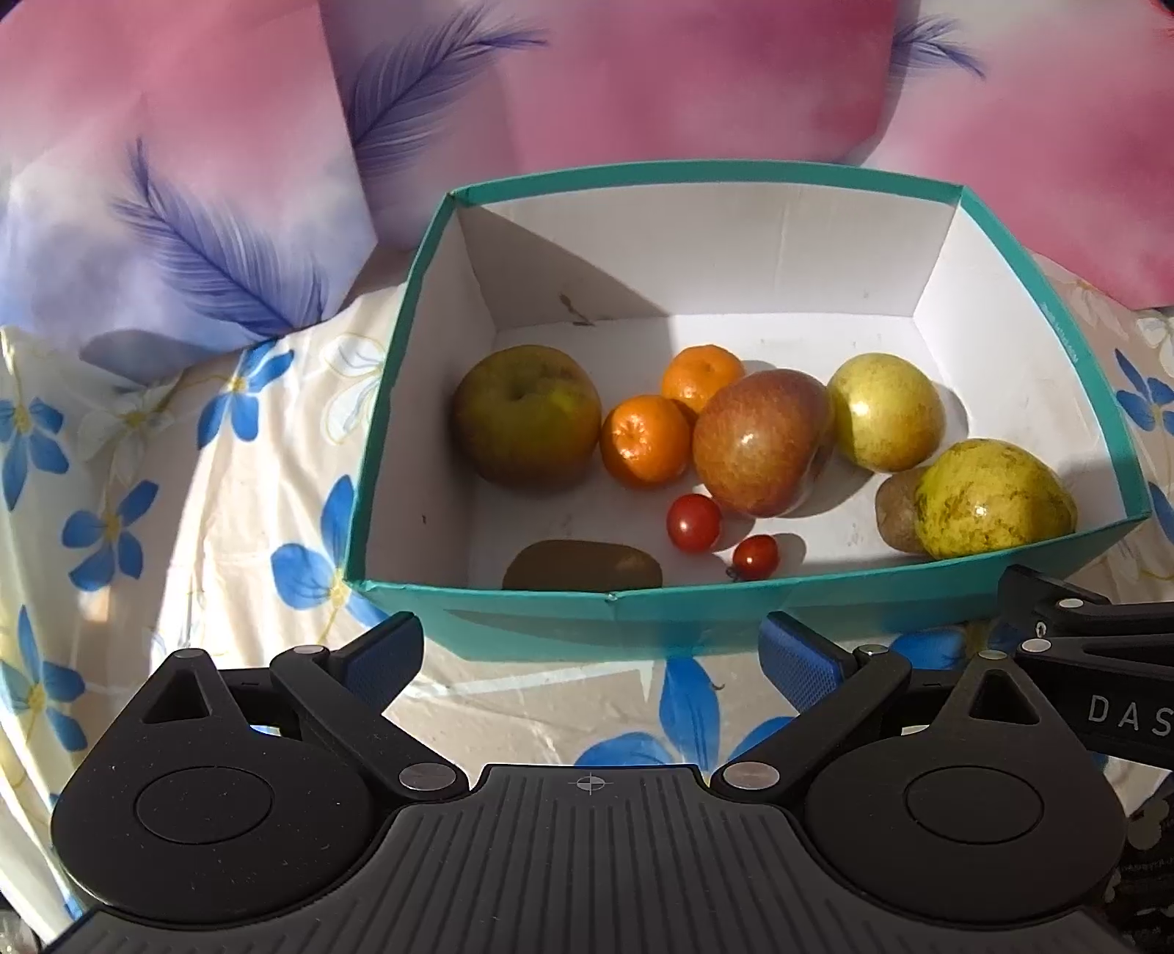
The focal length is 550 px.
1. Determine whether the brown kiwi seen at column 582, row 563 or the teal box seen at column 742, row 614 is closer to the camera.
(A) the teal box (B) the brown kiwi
(A) the teal box
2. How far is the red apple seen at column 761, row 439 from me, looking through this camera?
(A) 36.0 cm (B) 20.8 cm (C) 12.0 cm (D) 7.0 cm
(B) 20.8 cm
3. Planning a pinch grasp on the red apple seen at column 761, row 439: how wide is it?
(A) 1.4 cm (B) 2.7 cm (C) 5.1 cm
(C) 5.1 cm
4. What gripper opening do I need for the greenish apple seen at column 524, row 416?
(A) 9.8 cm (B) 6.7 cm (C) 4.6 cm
(B) 6.7 cm
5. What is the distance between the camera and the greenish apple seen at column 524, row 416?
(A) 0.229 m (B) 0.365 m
(A) 0.229 m
